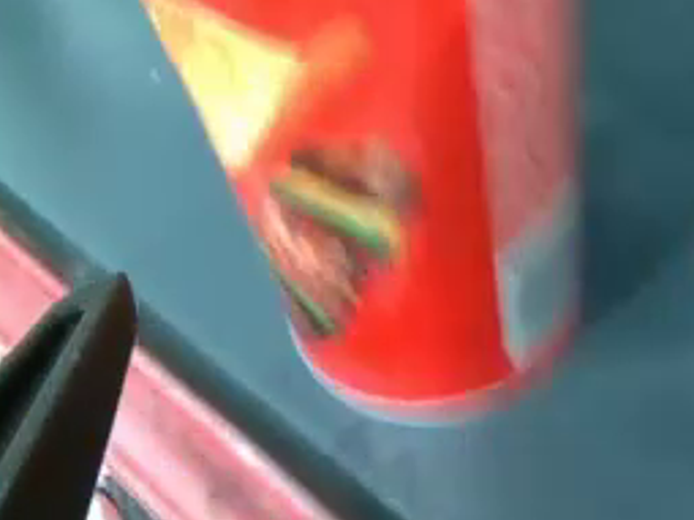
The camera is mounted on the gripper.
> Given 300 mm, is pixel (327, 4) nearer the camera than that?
Yep
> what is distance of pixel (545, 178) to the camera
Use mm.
150 mm
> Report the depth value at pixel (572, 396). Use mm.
196 mm
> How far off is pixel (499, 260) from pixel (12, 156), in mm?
171 mm
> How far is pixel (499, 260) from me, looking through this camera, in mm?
156 mm
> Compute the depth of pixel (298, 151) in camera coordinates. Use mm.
139 mm
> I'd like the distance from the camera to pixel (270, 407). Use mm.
205 mm
